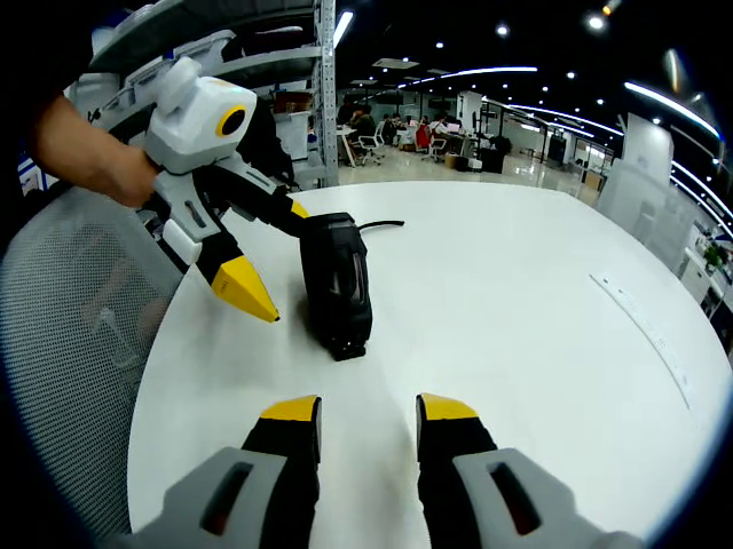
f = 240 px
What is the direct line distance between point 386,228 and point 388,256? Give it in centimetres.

Estimated: 8.0 centimeters.

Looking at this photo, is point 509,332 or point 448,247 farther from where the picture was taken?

That would be point 448,247.

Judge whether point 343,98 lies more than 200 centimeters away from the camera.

yes

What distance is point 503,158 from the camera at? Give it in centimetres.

Roughly 381.3 centimeters.

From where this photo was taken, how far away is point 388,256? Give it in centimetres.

It's roughly 29.0 centimeters from the lens.

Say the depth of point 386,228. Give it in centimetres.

I'd estimate 35.2 centimeters.

